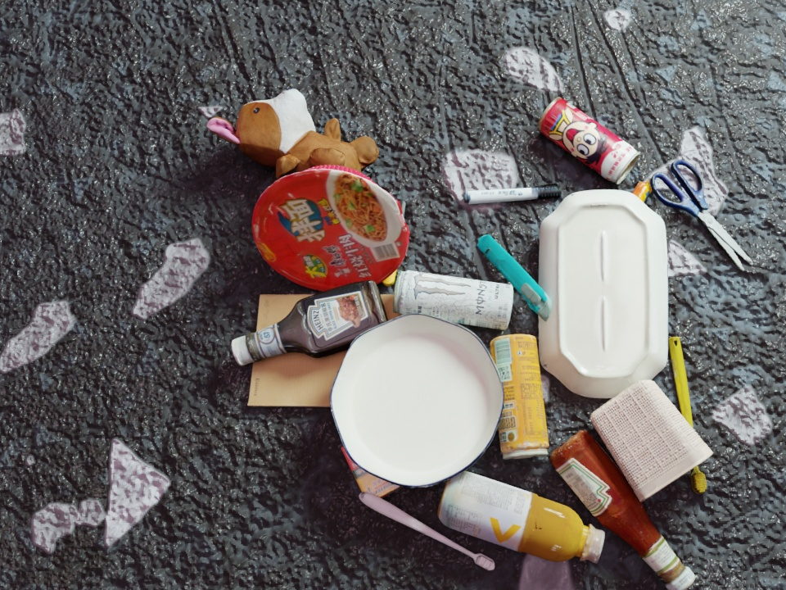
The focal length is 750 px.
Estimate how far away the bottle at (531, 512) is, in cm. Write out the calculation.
Edges: (442, 494), (601, 548)
Physical span ≈ 19.5 cm
Span in the image = √((601 - 442)² + (548 - 494)²) = 168 px
Distance from the camera = focal length × physical span / span in the image = 750 × 19.5 / 168 = 87.1 cm
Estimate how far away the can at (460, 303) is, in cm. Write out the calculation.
Edges: (393, 291), (512, 307)
Physical span ≈ 15.1 cm
Span in the image = √((512 - 393)² + (307 - 291)²) = 120 px
Distance from the camera = focal length × physical span / span in the image = 750 × 15.1 / 120 = 94.4 cm
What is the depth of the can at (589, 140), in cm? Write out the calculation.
Edges: (544, 110), (630, 170)
Physical span ≈ 13.9 cm
Span in the image = √((630 - 544)² + (170 - 110)²) = 105 px
Distance from the camera = focal length × physical span / span in the image = 750 × 13.9 / 105 = 99.3 cm
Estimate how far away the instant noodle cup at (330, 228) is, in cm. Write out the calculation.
Edges: (251, 228), (408, 228)
Physical span ≈ 19.8 cm
Span in the image = 408 - 251 = 157 px
Distance from the camera = focal length × physical span / span in the image = 750 × 19.8 / 157 = 94.6 cm
